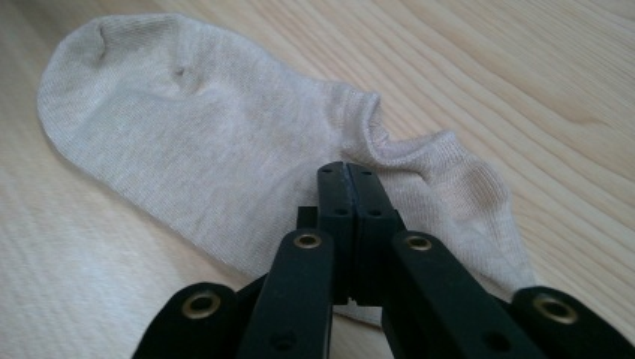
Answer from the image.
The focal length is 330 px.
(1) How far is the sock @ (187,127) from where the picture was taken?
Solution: 10.1cm
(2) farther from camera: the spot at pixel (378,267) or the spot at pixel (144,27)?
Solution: the spot at pixel (144,27)
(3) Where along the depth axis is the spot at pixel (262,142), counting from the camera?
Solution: 10.3cm
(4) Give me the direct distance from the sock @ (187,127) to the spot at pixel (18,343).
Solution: 7.3cm
